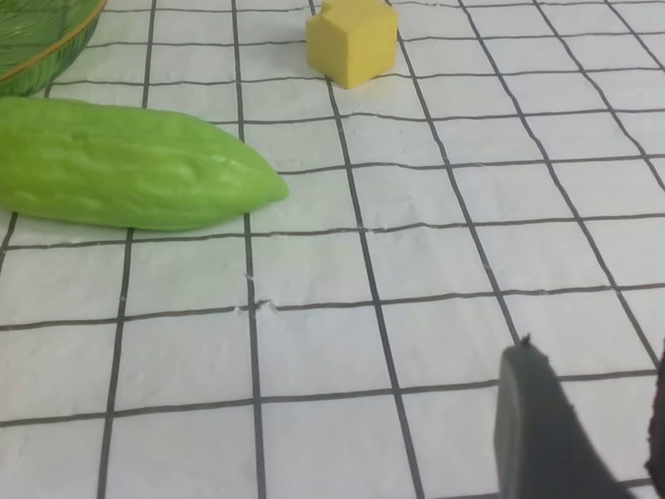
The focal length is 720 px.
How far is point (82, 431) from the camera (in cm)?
23.4
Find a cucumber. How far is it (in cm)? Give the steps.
Location: (113, 164)
Opposite edges: (117, 226), (131, 107)
Size in pixels = √((131 − 117)² + (226 − 107)²) = 120 px
Physical size ≈ 4.8 cm
Depth = focal length × physical size / size in pixels = 720 × 4.8 / 120 = 28.8 cm
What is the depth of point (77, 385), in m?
0.246
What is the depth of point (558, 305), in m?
0.280
